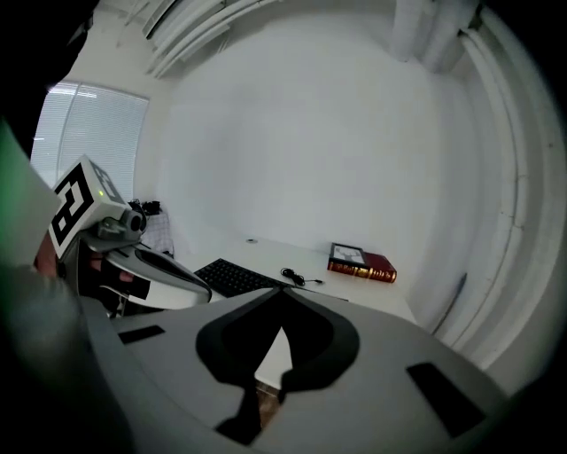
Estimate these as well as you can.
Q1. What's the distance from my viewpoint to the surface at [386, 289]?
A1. 371 millimeters

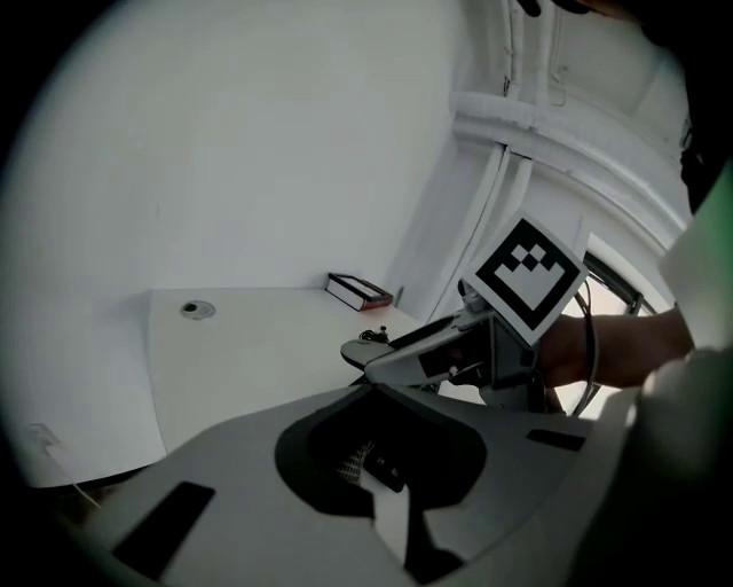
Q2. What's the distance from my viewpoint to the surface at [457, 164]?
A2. 1060 millimeters

